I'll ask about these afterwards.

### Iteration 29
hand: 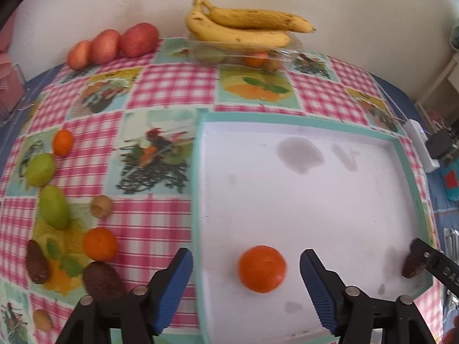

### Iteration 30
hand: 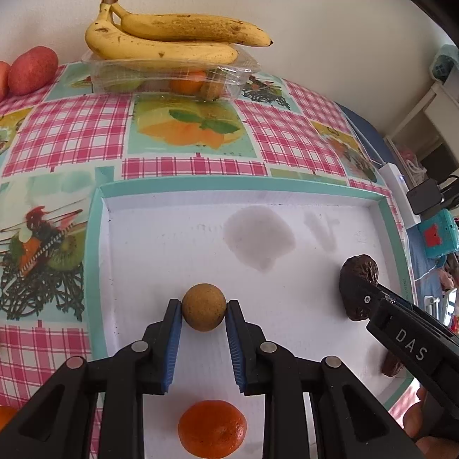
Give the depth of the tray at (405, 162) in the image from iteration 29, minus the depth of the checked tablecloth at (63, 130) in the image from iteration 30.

2.7 inches

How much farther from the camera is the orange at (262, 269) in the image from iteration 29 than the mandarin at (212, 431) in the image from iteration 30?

2.3 inches

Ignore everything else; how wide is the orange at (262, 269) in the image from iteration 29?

roughly 1.5 inches

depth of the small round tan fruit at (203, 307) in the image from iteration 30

roughly 4.2 inches

